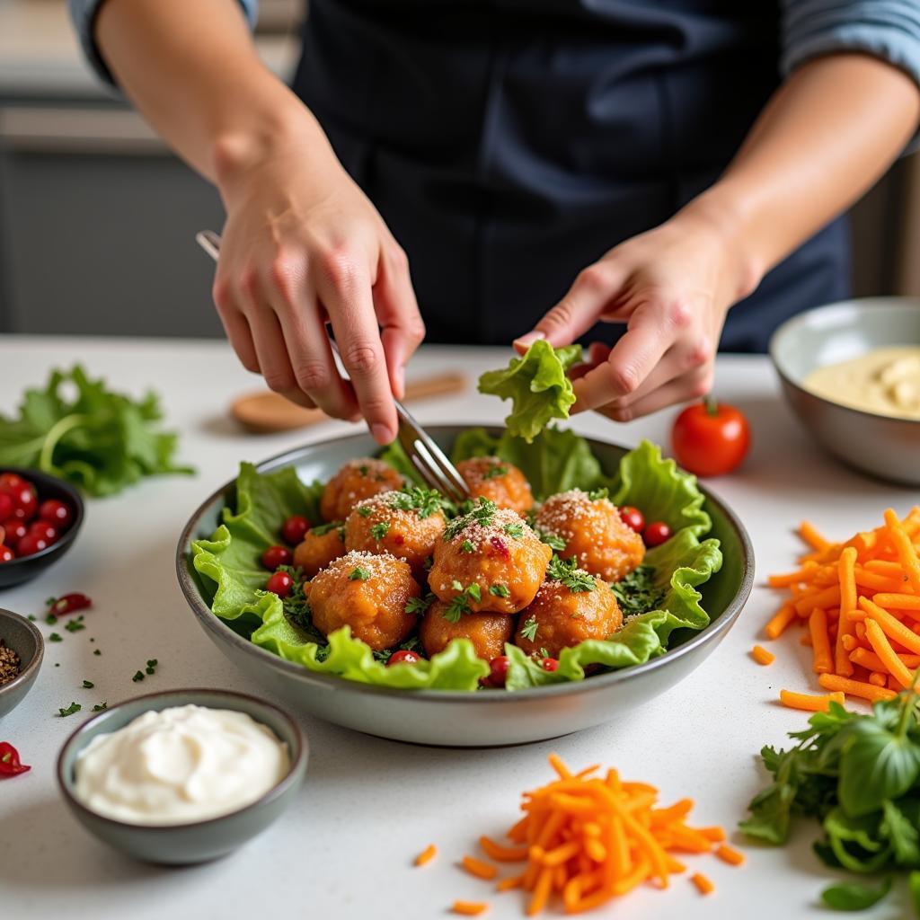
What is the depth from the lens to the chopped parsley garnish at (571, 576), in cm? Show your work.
Edges: (548, 564), (595, 587)
True size parallel to the image plane: about 2.3 cm
Apparent size = sqrt((595 - 548)^2 + (587 - 564)^2) = 52 px
Focal length: about 1590 px
Depth = focal length * true size / apparent size = 1590 * 2.3 / 52 = 70.3 cm
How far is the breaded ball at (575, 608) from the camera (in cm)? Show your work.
Edges: (585, 571), (535, 657)
True size parallel to the image plane: about 4.2 cm
Apparent size = sqrt((585 - 535)^2 + (657 - 571)^2) = 99 px
Depth = focal length * true size / apparent size = 1590 * 4.2 / 99 = 67.5 cm
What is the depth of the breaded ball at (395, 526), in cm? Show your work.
Edges: (344, 525), (446, 524)
True size parallel to the image plane: about 4.6 cm
Apparent size = sqrt((446 - 344)^2 + (525 - 524)^2) = 102 px
Depth = focal length * true size / apparent size = 1590 * 4.6 / 102 = 71.7 cm
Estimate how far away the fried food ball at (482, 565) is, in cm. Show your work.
Edges: (437, 540), (542, 584)
True size parallel to the image plane: about 4.7 cm
Apparent size = sqrt((542 - 437)^2 + (584 - 540)^2) = 114 px
Depth = focal length * true size / apparent size = 1590 * 4.7 / 114 = 65.6 cm
